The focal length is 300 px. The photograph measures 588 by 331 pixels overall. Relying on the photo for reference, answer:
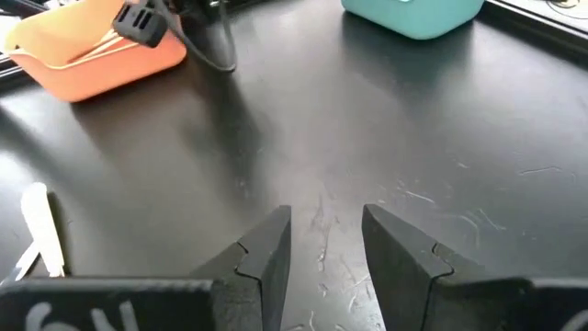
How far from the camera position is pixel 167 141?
0.333 m

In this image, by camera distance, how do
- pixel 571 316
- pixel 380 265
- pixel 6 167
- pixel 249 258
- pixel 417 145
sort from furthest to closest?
1. pixel 6 167
2. pixel 417 145
3. pixel 380 265
4. pixel 249 258
5. pixel 571 316

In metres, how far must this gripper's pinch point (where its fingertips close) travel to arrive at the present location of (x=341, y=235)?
0.132

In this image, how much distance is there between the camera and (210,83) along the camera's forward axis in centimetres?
39.7

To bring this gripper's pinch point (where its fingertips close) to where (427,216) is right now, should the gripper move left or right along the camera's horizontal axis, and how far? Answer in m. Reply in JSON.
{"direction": "right", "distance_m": 0.091}

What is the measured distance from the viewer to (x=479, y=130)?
283 millimetres

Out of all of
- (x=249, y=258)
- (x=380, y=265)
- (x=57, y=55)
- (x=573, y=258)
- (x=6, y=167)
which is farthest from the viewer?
(x=57, y=55)

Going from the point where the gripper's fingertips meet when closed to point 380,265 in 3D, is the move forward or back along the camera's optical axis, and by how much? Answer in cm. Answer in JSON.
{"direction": "back", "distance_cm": 2.2}

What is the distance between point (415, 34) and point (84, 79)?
0.425 m

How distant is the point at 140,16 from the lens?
1.004ft

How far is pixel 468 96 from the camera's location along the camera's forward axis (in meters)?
0.316

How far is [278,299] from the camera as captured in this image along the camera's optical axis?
0.082 meters

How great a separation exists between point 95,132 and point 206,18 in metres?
0.207

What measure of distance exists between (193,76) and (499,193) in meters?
0.383

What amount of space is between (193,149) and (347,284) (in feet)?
0.688

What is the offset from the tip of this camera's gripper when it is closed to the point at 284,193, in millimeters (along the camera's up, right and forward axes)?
(-5, -23, 157)

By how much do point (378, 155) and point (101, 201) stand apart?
27.1cm

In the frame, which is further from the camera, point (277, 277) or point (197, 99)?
point (197, 99)

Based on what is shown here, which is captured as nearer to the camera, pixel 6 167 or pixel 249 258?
pixel 249 258

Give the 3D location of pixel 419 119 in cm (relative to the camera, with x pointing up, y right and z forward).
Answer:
(4.9, 12.3, 30.4)

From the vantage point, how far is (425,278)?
2.45 inches

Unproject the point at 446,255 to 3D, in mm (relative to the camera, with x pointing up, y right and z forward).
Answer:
(-20, 34, 69)

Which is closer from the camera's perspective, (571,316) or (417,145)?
(571,316)

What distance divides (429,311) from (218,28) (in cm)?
53.6

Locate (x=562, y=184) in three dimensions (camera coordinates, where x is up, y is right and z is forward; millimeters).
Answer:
(-14, 212, 236)

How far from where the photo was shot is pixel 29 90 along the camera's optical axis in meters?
0.451

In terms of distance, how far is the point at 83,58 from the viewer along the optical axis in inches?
14.12
